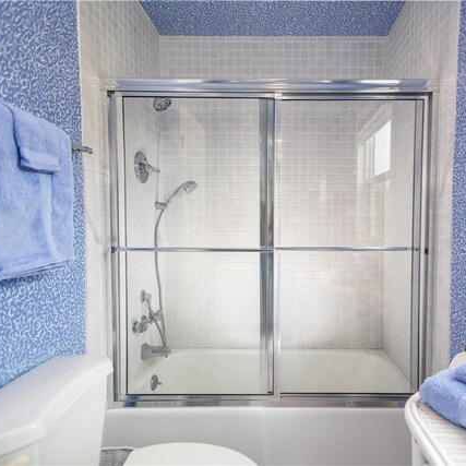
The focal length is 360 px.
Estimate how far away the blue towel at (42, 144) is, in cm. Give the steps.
Endpoints: (8, 106), (59, 171)
Physical size ~ 24.3 cm
Apparent size = sqrt((59 - 8)**2 + (171 - 106)**2) = 83 px
Distance = focal length * physical size / apparent size = 360 * 24.3 / 83 = 105.4 cm
